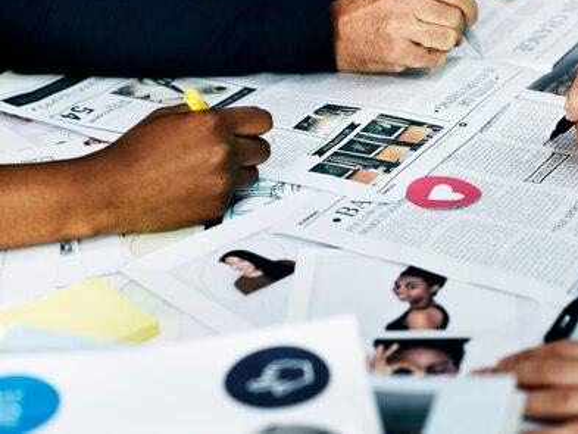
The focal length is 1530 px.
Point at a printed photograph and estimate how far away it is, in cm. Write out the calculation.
Position in the image: (397, 297)
Opposite edges: (294, 283), (530, 312)
Apparent size = √((530 - 294)² + (312 - 283)²) = 238 px
True size ≈ 17.1 cm
Depth = focal length · true size / apparent size = 1530 · 17.1 / 238 = 109.9 cm
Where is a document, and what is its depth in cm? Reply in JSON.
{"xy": [562, 224], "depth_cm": 117.3}
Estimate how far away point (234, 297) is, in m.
1.11
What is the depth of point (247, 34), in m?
1.39
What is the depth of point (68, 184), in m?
1.17
